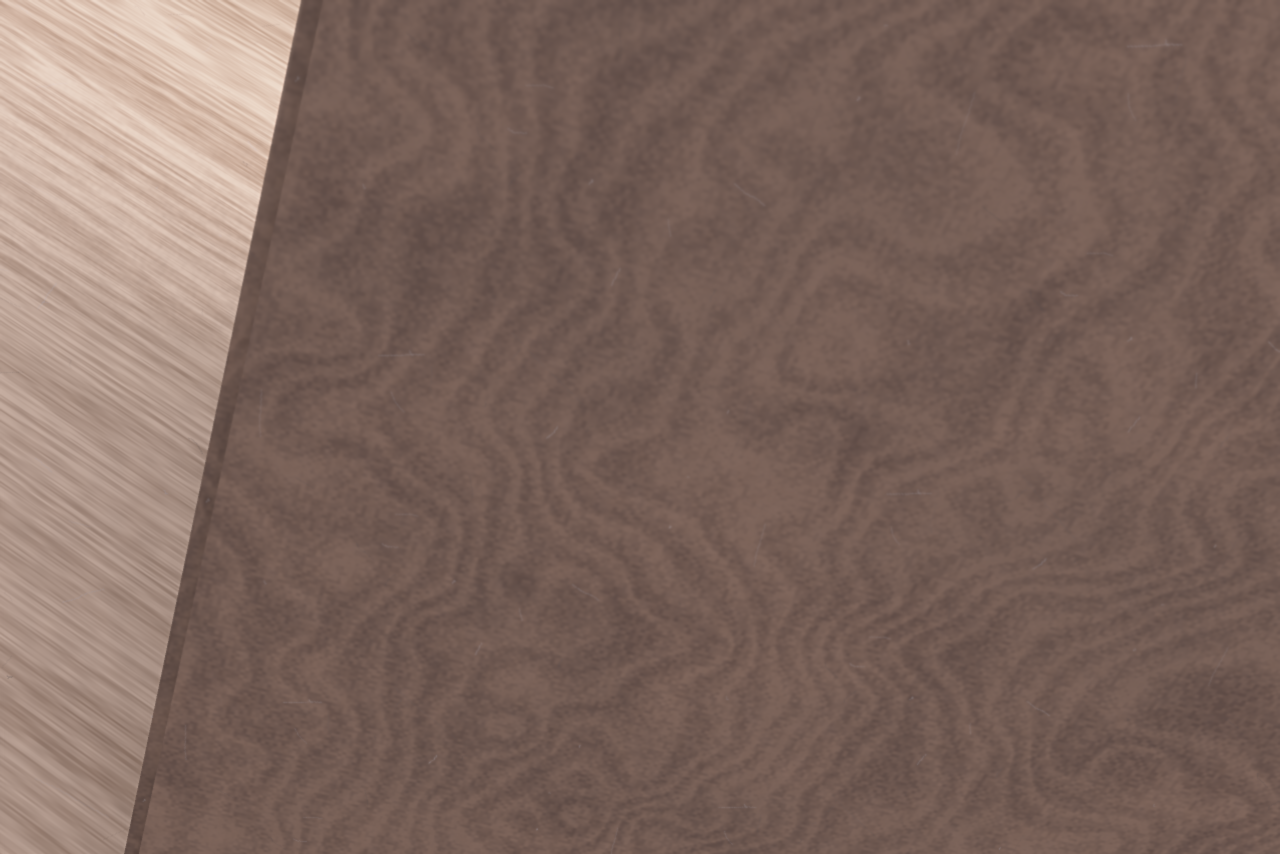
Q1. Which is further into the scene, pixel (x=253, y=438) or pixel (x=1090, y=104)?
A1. Pixel (x=253, y=438).

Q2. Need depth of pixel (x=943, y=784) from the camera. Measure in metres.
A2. 0.364 m.

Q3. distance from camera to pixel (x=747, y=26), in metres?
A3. 0.261 m.

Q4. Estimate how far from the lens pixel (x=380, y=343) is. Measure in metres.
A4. 0.301 m.

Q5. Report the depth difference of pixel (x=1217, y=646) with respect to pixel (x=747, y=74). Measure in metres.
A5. 0.069 m.

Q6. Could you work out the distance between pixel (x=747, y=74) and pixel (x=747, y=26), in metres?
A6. 0.008 m.

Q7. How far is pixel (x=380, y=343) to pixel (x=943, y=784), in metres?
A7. 0.149 m.

